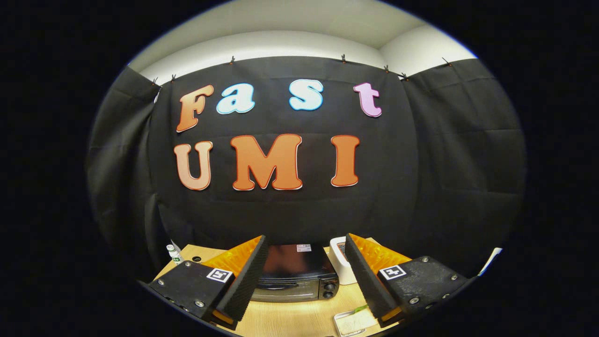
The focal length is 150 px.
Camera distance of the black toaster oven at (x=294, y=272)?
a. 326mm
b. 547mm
a

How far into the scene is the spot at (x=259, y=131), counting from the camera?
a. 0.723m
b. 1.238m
a

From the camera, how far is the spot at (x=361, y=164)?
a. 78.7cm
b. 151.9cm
a

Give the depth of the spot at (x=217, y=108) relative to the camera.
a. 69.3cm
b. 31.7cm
a

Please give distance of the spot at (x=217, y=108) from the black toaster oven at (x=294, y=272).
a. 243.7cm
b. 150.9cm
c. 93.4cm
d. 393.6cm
c

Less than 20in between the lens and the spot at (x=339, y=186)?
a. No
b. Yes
a

